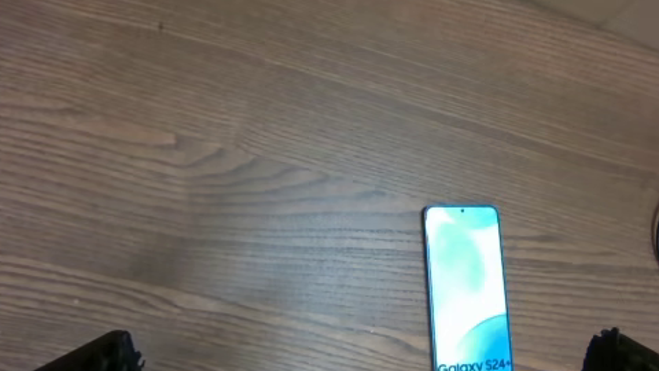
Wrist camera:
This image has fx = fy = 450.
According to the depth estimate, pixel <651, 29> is 19 in from the camera.
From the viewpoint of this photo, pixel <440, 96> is 17 in away.
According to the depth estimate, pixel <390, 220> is 16 in from the camera.
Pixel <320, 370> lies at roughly 14 in from the camera.
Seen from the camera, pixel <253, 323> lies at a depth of 14 in.
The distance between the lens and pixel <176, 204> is 15 in.
